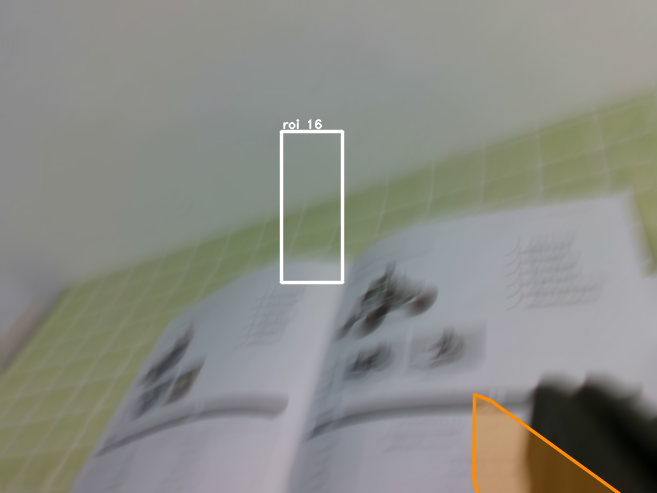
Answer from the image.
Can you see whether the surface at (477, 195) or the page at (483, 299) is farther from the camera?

surface at (477, 195)

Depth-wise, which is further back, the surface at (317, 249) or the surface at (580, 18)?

surface at (317, 249)

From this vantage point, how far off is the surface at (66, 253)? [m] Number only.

0.749

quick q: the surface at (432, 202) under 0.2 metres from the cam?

nope

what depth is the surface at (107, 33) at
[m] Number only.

0.562

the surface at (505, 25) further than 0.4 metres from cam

yep

